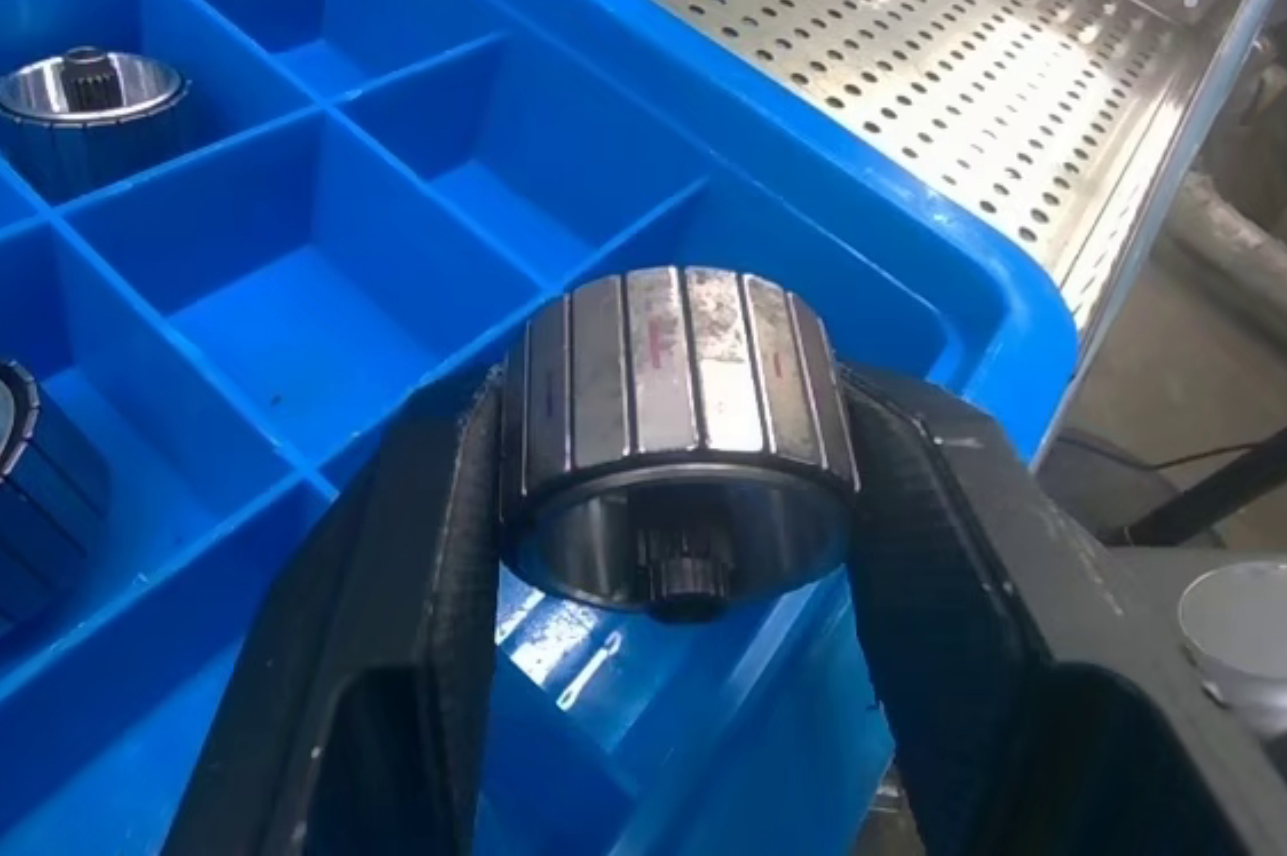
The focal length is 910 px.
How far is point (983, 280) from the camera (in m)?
0.15
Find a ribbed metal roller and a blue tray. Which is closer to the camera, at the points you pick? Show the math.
Ribbed metal roller: pixel (678, 456), depth ≈ 7.7 cm
Blue tray: pixel (454, 124), depth ≈ 20.2 cm
Compare the depths: 7.7 < 20.2
Closer to the camera: ribbed metal roller
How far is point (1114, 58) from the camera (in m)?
0.42
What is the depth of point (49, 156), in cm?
16.3
